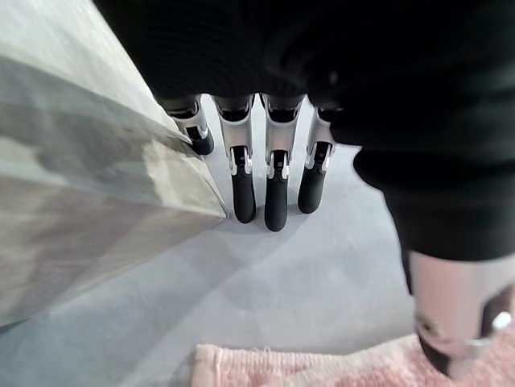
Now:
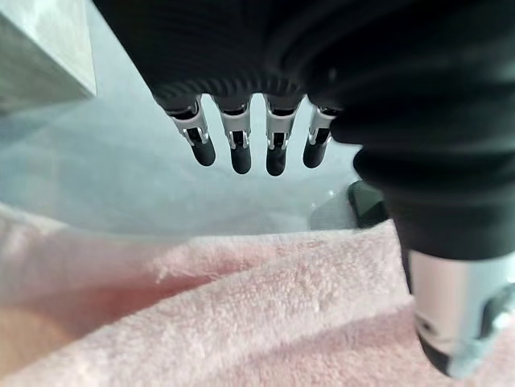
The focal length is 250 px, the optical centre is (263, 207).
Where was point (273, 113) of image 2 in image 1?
moved
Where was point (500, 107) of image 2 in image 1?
on the gripper
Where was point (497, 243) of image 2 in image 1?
on the gripper
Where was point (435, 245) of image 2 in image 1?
on the gripper
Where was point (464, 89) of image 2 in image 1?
on the gripper
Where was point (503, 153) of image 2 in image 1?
on the gripper
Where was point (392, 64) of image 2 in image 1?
on the gripper
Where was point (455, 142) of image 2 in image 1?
on the gripper
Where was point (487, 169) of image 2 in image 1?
on the gripper
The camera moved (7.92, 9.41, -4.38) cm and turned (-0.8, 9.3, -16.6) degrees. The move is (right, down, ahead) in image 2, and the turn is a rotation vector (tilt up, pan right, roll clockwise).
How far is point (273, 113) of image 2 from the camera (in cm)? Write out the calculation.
Same point in image 1: it moved, so can't triangulate
Depth ≈ 13.9 cm
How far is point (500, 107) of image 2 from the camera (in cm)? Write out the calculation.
Same point in image 1: it moves with the camera, so can't triangulate
Depth ≈ 4.3 cm
